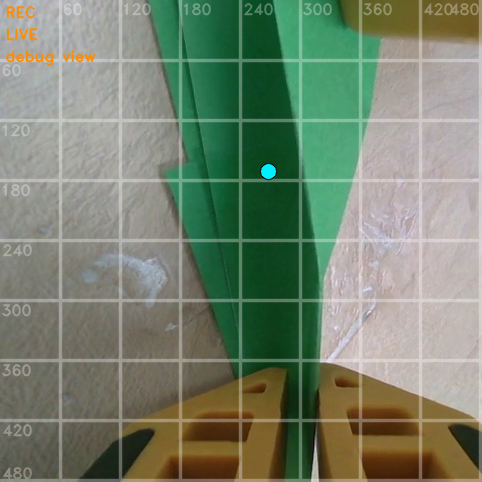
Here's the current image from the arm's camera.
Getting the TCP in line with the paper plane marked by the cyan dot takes 0.2 inches left and 1.9 inches up.
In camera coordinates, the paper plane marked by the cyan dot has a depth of 3.2 inches.
